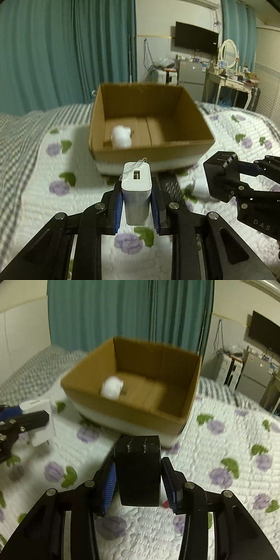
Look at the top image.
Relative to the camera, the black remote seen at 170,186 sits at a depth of 25.3 centimetres.
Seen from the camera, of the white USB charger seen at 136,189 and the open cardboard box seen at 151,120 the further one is the open cardboard box.
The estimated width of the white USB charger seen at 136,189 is 2.1 centimetres.
